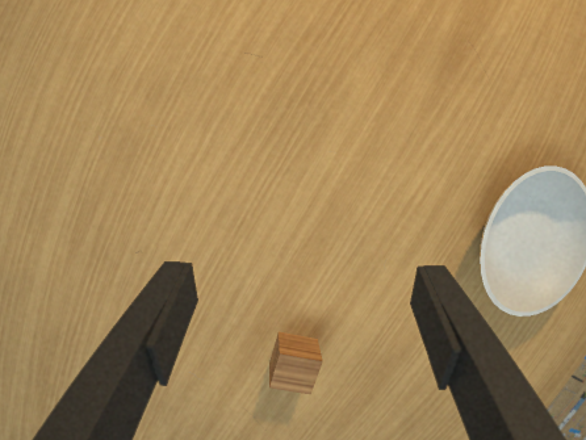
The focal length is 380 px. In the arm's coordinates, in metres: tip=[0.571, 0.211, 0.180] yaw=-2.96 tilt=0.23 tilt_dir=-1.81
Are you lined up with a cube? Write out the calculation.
Cube: at (294, 363)
Where the gripper would land: (288, 214)
Offset right in the picture ≈ 0.001 m
Offset up in the picture ≈ -0.081 m
Picture right, in the arm's axes = (cos(yaw), sin(yaw)) = (cos(-2.96), sin(-2.96)) = (-0.984, -0.181)
Picture up, in the arm's axes = (-sin(yaw), cos(yaw)) = (0.181, -0.984)
Move = offset right * picture right + offset up * picture up = 0.001 * (-0.984, -0.181) + (-0.081) * (0.181, -0.984) = (-0.016, 0.080) m
Target = tip + move = (0.571, 0.211) + (-0.016, 0.080) = (0.555, 0.291) m
Length of the move = sqrt((-0.016)^2 + 0.080^2) = 0.082 m
Lined up (within 0.02 m)? 0.082 >= 0.02, so no
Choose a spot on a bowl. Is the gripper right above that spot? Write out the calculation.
Bowl: at (536, 241)
Where the gripper would land: (288, 214)
Offset right in the picture ≈ 0.167 m
Offset up in the picture ≈ -0.019 m
Picture right, in the arm's axes = (cos(yaw), sin(yaw)) = (cos(-2.96), sin(-2.96)) = (-0.984, -0.181)
Picture up, in the arm's axes = (-sin(yaw), cos(yaw)) = (0.181, -0.984)
Move = offset right * picture right + offset up * picture up = 0.167 * (-0.984, -0.181) + (-0.019) * (0.181, -0.984) = (-0.168, -0.012) m
Target = tip + move = (0.571, 0.211) + (-0.168, -0.012) = (0.403, 0.199) m
Length of the move = sqrt((-0.168)^2 + (-0.012)^2) = 0.168 m
Lined up (within 0.02 m)? 0.168 >= 0.02, so no
